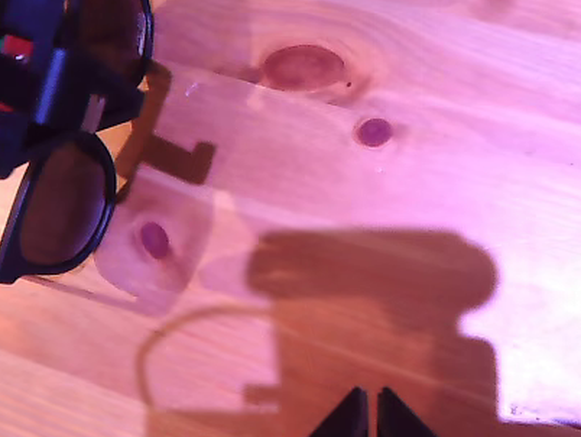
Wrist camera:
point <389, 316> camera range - 9.8 inches
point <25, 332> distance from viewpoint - 11.5 inches
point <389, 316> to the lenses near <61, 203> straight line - 5.3 inches
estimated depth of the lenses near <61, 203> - 10.5 inches
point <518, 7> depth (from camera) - 10.1 inches
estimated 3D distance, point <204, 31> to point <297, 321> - 5.1 inches
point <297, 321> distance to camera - 10.2 inches
